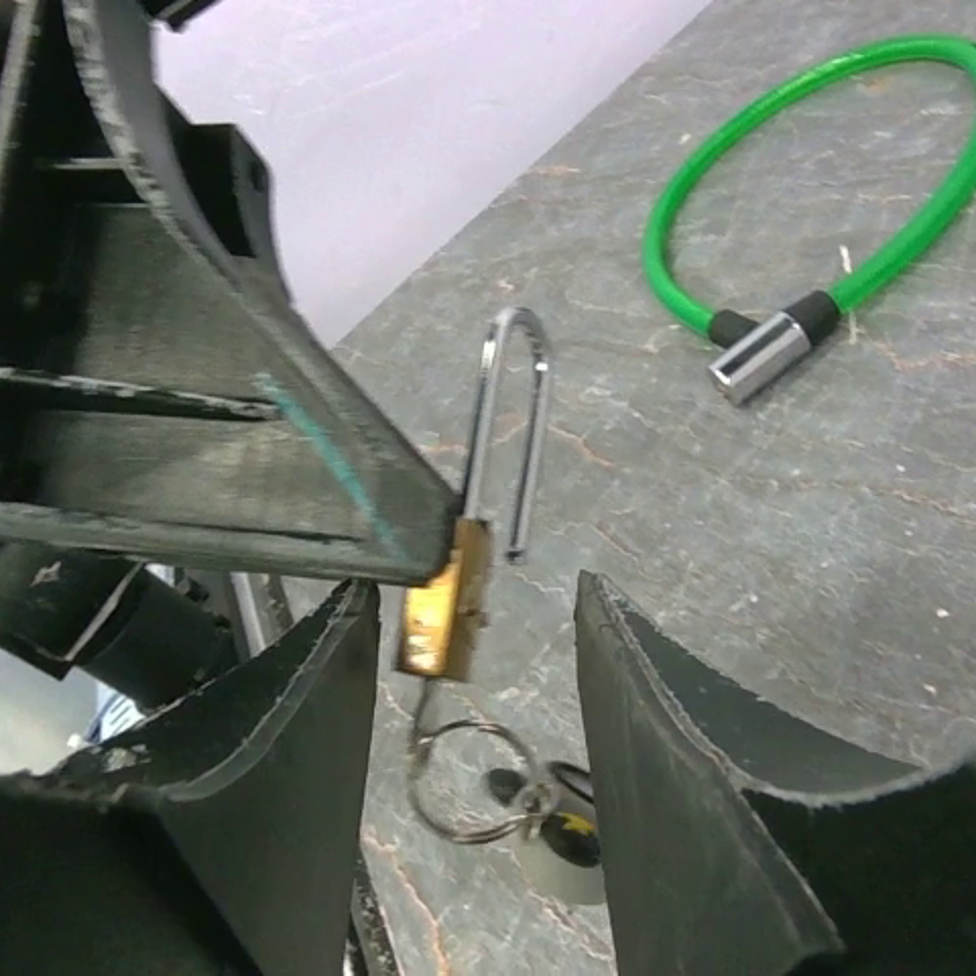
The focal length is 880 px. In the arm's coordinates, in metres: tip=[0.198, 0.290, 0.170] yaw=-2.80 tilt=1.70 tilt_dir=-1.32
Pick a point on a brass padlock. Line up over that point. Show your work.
Brass padlock: at (442, 604)
Where the gripper would land: (476, 592)
Error right in the picture ~ 0.000 m
Error up in the picture ~ -0.009 m
Picture right, in the arm's axes = (cos(yaw), sin(yaw)) = (cos(-2.80), sin(-2.80)) = (-0.942, -0.335)
Picture up, in the arm's axes = (-sin(yaw), cos(yaw)) = (0.335, -0.942)
Move = error right * picture right + error up * picture up = 0.000 * (-0.942, -0.335) + (-0.009) * (0.335, -0.942) = (-0.003, 0.008) m
Goal = tip + move = (0.198, 0.290) + (-0.003, 0.008) = (0.195, 0.298) m
Length of the move = sqrt((-0.003)**2 + 0.008**2) = 0.009 m
Lined up already (within 0.02 m)? 0.009 < 0.02, so yes
